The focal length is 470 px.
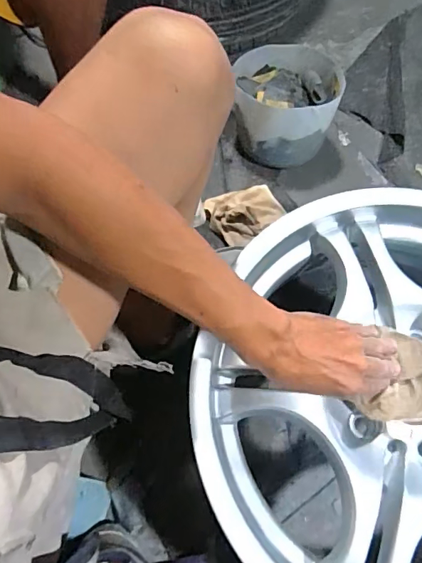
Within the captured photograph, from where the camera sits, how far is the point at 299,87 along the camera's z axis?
0.748 meters

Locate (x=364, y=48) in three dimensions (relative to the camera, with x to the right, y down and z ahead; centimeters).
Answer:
(31.8, -48.2, 91.1)

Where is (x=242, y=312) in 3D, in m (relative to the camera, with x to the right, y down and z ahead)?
(0.027, 0.024, 0.381)

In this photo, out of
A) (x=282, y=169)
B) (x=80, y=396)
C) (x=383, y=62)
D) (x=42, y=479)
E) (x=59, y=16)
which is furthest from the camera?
(x=383, y=62)

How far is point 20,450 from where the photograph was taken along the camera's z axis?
0.355 meters

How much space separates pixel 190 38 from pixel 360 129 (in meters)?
0.592

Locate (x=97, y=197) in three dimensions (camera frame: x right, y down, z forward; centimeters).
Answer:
(-6.9, -5.4, 29.5)

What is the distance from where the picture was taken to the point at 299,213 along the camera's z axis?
54.4cm

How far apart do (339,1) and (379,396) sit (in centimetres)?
89.0

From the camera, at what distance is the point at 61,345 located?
401 millimetres

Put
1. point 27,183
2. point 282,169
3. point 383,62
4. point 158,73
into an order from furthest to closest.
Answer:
point 383,62
point 282,169
point 158,73
point 27,183

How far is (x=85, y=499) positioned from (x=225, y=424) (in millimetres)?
232

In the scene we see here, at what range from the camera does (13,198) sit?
0.280 metres

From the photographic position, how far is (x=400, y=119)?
83.6cm

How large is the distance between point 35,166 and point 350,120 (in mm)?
717

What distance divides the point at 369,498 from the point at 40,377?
329mm

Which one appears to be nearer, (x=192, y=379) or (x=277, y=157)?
(x=192, y=379)

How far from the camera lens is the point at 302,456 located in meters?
0.644

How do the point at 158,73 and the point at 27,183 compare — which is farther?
the point at 158,73

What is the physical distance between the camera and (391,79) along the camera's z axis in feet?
2.862

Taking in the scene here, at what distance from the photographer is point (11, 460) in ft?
1.145

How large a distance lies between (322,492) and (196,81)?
0.543 metres

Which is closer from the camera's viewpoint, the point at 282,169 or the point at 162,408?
the point at 162,408
